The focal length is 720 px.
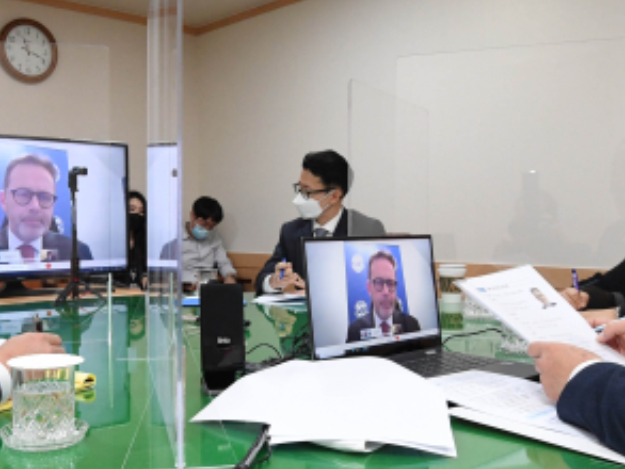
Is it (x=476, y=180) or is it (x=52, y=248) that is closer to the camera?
(x=52, y=248)

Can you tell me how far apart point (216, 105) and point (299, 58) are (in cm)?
110

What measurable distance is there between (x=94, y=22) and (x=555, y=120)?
4.22 meters

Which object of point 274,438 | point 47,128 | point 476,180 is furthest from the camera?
point 47,128

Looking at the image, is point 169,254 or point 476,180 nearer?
point 169,254

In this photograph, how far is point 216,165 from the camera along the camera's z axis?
6.33m

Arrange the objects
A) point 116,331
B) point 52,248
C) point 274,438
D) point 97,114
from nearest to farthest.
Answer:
1. point 274,438
2. point 116,331
3. point 52,248
4. point 97,114

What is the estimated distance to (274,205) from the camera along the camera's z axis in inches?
226

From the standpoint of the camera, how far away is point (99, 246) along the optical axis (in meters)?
2.35

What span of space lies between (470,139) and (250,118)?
131 inches

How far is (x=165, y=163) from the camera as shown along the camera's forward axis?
1.01 metres

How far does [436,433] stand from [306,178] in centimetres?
260

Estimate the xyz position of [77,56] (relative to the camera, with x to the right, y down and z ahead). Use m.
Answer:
(-1.81, -1.35, 5.53)

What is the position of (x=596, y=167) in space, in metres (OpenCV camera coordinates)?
(0.85, -0.20, 2.27)

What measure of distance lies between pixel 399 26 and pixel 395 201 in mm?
1585

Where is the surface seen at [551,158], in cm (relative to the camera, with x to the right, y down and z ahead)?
(81, -25, 257)

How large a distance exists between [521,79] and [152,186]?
192cm

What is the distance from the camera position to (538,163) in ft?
8.54

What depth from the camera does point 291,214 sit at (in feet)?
18.4

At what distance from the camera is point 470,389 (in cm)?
116

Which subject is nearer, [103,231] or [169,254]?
[169,254]

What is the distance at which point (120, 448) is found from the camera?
34.6 inches

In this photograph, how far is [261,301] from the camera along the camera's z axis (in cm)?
260
